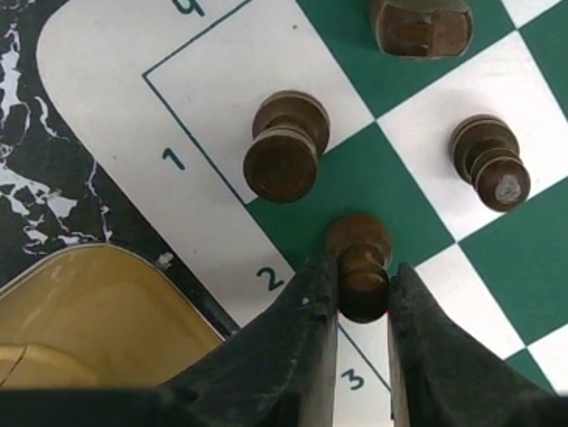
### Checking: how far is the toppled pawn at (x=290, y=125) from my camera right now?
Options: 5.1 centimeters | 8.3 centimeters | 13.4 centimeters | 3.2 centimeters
13.4 centimeters

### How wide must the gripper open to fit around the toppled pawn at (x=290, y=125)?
1.3 centimeters.

